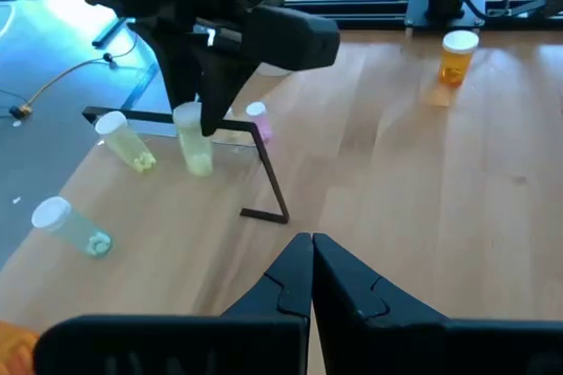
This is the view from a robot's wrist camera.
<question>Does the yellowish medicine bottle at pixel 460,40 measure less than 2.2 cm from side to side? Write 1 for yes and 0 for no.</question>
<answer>0</answer>
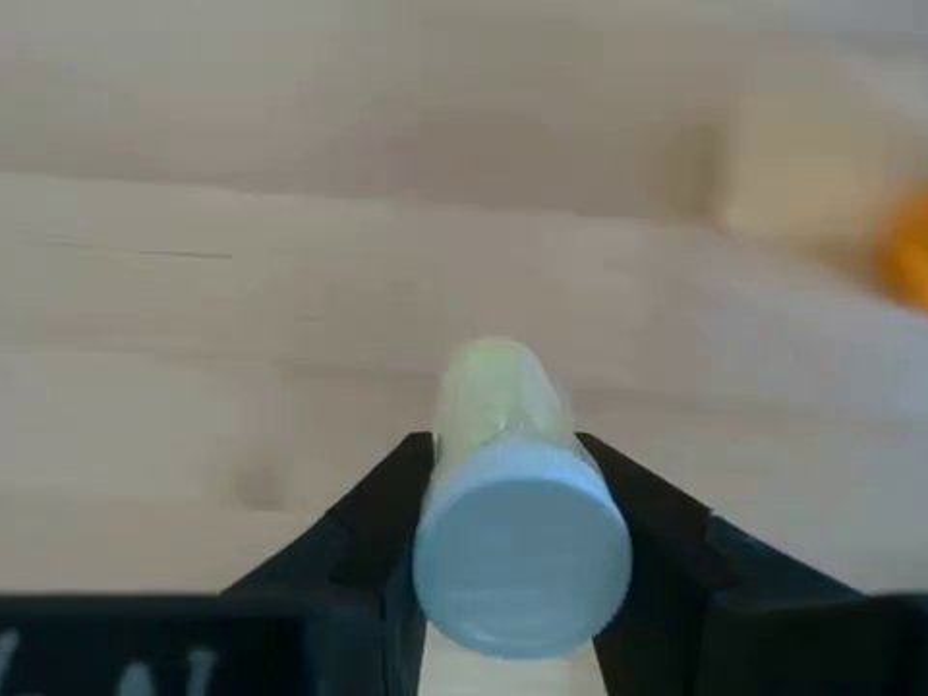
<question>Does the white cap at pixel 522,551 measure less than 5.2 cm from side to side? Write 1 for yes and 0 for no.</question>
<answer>1</answer>
